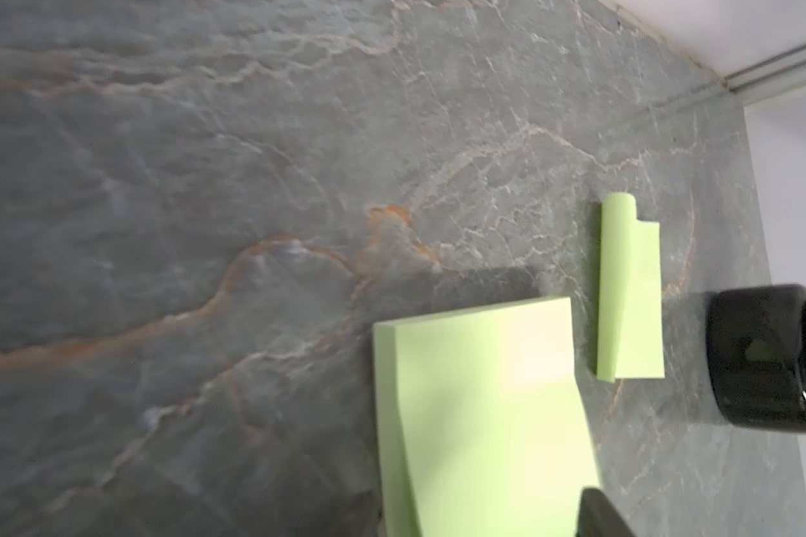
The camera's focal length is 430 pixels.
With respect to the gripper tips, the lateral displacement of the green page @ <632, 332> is 0.066 m right.
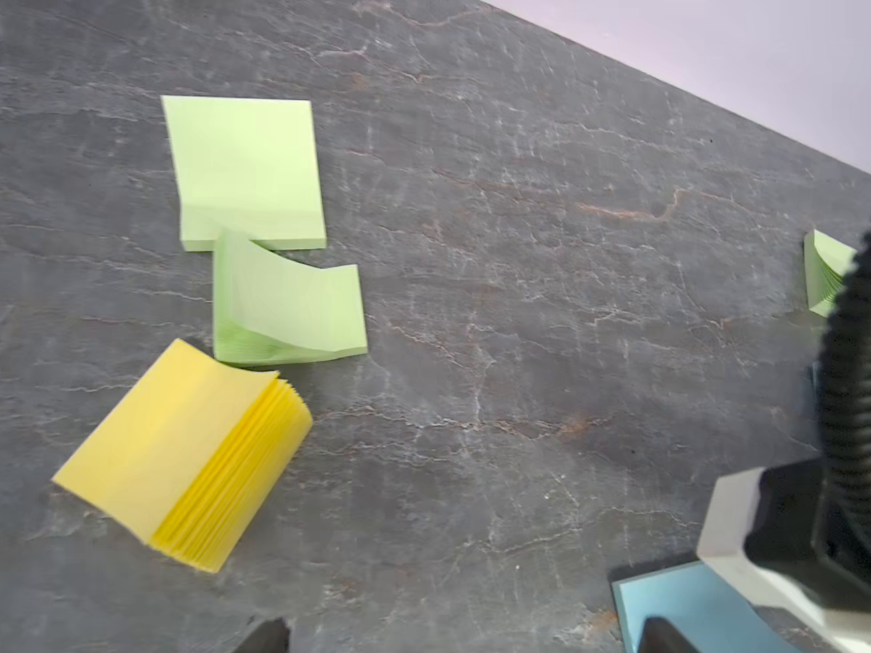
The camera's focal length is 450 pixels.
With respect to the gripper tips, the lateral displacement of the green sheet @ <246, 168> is 0.121 m left.
